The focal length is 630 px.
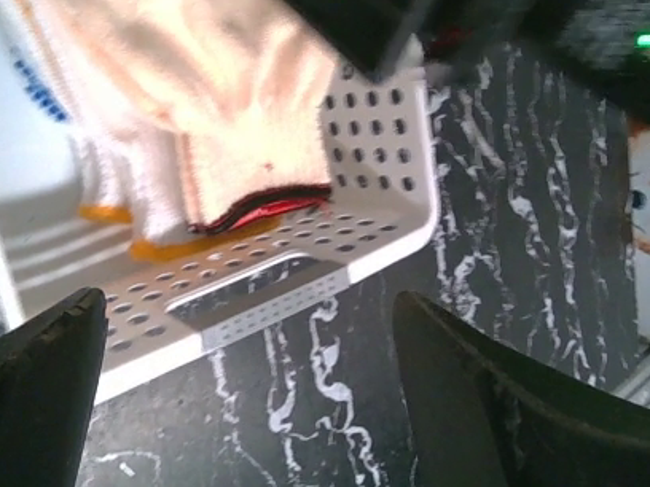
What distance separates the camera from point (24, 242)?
0.868 feet

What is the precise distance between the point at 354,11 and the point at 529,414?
6.41 inches

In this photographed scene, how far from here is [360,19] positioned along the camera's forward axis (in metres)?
0.21

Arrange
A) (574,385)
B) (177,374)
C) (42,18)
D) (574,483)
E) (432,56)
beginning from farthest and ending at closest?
(177,374)
(42,18)
(432,56)
(574,385)
(574,483)

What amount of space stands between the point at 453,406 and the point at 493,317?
1.374ft

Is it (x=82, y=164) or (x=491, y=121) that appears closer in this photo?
(x=82, y=164)

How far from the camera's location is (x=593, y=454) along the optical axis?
0.07 meters

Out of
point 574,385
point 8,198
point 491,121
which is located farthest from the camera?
point 491,121

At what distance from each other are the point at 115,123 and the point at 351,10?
0.11 meters

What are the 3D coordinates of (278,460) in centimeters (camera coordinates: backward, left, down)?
(-38.5, 2.9, 13.3)

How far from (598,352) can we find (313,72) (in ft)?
1.55

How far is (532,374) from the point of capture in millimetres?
97

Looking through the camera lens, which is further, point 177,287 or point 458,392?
point 177,287

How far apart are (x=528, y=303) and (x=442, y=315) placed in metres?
0.44

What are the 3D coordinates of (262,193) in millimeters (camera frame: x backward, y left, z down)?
(-284, 29, -23)

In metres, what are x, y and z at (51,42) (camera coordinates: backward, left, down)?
(-0.235, 0.108, -0.080)

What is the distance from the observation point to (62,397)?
11.1cm

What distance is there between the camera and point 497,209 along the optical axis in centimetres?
49.7

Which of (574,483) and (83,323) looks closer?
(574,483)

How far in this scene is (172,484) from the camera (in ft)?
1.11

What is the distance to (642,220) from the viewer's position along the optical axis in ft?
2.32

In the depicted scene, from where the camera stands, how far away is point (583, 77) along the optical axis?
0.664ft

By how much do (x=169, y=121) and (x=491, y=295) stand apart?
1.086ft
